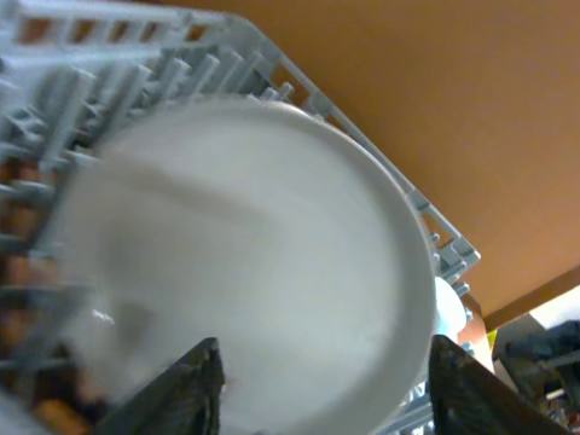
Along the camera's viewing axis, point (22, 355) is 22cm out.
Point (62, 388) lies at a distance from point (22, 355) of about 3cm.
The z-distance from the camera to point (570, 332) is 202cm.
